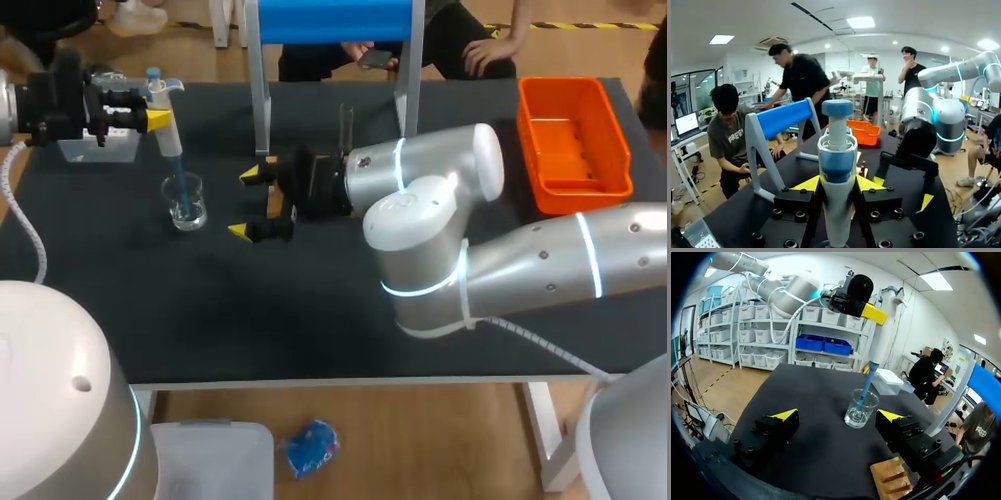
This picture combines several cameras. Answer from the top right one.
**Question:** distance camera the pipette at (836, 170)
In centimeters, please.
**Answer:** Around 8.8 cm.

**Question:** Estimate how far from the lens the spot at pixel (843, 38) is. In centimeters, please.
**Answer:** It's roughly 368.7 cm from the lens.

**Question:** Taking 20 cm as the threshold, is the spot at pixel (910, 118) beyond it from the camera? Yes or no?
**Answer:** yes

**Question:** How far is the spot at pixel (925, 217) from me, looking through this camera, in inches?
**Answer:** That's 10.1 in.

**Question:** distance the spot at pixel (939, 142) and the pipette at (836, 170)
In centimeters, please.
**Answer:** Just about 42.3 cm.

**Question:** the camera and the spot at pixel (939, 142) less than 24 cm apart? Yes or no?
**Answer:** no

